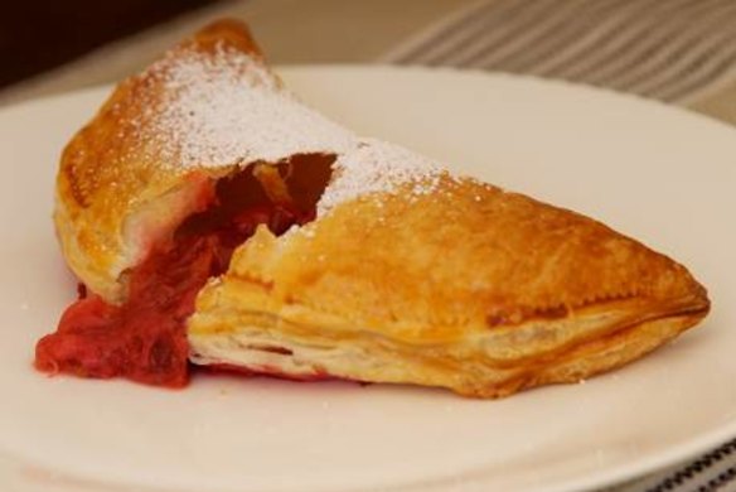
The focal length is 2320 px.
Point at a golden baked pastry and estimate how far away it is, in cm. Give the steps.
Pixel: (324, 249)
Edge pixels: (57, 193), (692, 324)
Size in pixels = sqrt((692 - 57)**2 + (324 - 193)**2) = 648 px
Real size ~ 13.3 cm
Distance from the camera = focal length * real size / size in pixels = 2320 * 13.3 / 648 = 47.6 cm
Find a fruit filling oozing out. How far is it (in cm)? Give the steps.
Pixel: (179, 278)
Edge pixels: (73, 374), (330, 157)
Size in pixels = sqrt((330 - 73)**2 + (374 - 157)**2) = 336 px
Real size ~ 7.2 cm
Distance from the camera = focal length * real size / size in pixels = 2320 * 7.2 / 336 = 49.7 cm
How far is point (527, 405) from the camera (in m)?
0.456
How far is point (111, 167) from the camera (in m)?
0.519
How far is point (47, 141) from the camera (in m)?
0.589
